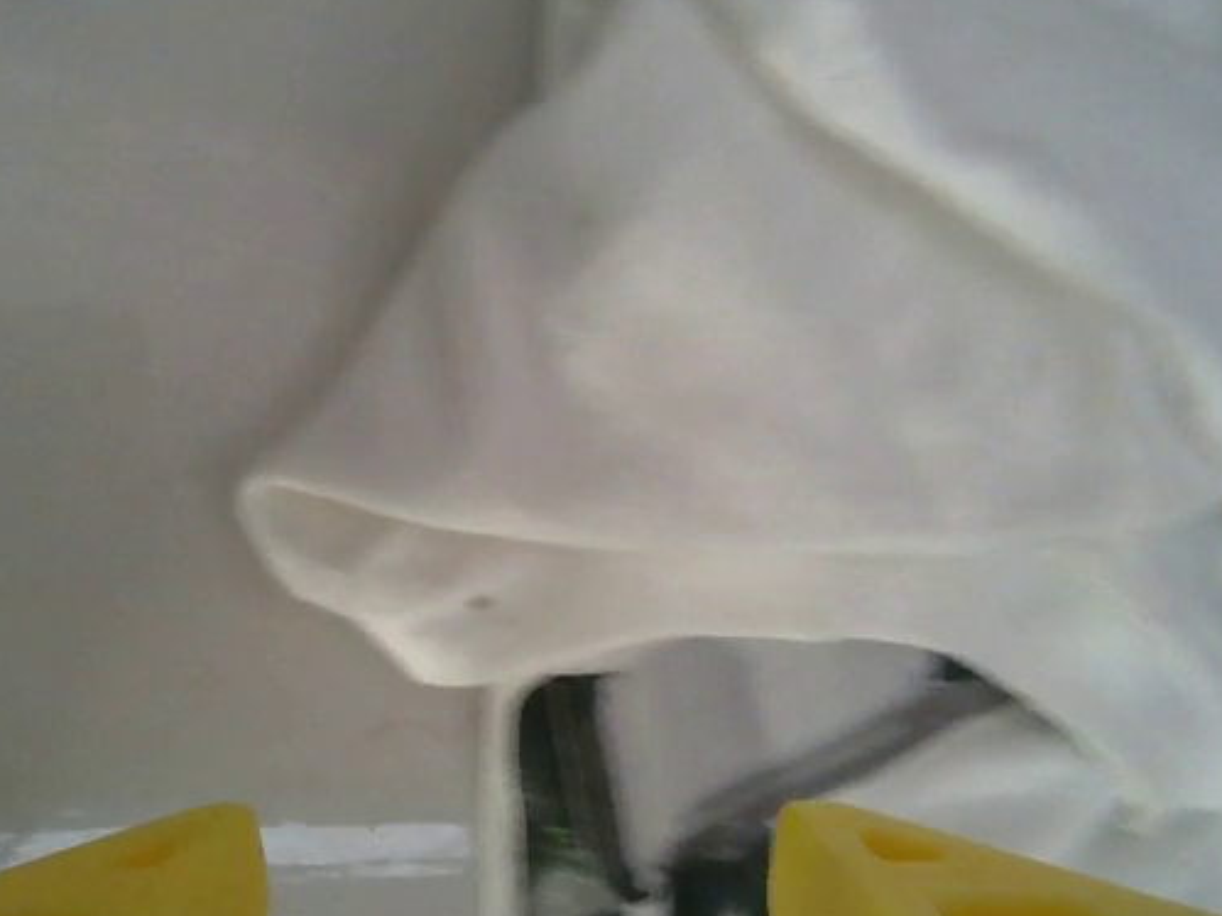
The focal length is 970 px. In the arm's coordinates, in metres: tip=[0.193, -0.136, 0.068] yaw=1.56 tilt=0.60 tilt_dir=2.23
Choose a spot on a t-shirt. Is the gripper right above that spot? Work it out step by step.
T-shirt: pixel (821, 349)
Spot straight below the gripper: (348, 710)
Offset right in the picture: about 0.046 m
Offset up in the picture: about 0.050 m
Picture right, in the arm's axes = (cos(yaw), sin(yaw)) = (cos(1.56), sin(1.56)) = (0.011, 1.000)
Picture up, in the arm's axes = (-sin(yaw), cos(yaw)) = (-1.000, 0.011)
Move = offset right * picture right + offset up * picture up = 0.046 * (0.011, 1.000) + 0.050 * (-1.000, 0.011) = (-0.049, 0.047) m
Target = tip + move = (0.193, -0.136) + (-0.049, 0.047) = (0.144, -0.089) m
Length of the move = sqrt((-0.049)^2 + 0.047^2) = 0.068 m
Lined up (within 0.02 m)? 0.068 >= 0.02, so no
